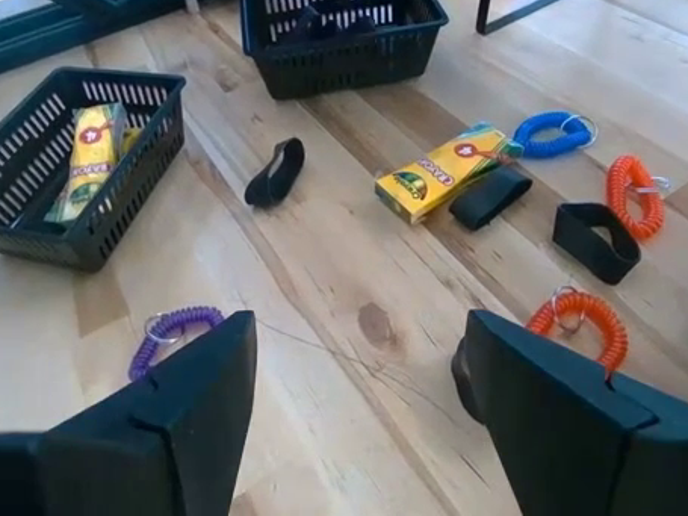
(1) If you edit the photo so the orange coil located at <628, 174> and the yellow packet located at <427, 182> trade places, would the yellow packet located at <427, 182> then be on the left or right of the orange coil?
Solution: right
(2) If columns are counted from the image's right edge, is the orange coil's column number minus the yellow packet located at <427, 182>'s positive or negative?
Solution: negative
